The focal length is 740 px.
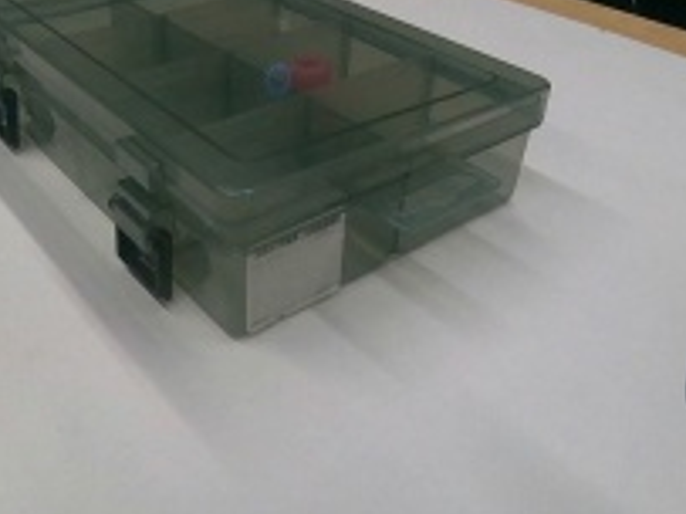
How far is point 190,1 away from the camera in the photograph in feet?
1.064

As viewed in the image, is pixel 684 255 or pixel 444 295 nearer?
pixel 444 295

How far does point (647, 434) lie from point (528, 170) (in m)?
0.129

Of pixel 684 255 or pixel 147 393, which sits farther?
pixel 684 255

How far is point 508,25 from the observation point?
16.90 inches

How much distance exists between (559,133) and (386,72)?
9.9 cm

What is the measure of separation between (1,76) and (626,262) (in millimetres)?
235

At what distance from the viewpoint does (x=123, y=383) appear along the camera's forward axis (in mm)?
192

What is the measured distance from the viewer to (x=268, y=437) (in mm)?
182

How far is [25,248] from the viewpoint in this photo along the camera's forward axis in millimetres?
235

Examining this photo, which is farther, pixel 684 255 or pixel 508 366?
pixel 684 255

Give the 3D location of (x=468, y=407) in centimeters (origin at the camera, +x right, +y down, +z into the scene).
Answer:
(3.1, 3.9, 19.6)

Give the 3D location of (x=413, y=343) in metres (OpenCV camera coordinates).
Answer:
(0.019, 0.024, 0.214)

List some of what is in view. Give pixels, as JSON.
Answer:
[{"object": "box", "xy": [251, 96]}]

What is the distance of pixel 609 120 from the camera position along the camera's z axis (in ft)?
1.104

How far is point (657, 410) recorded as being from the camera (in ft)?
0.658

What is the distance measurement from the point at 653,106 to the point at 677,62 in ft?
0.210

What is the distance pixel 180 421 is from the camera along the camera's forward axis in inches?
7.26
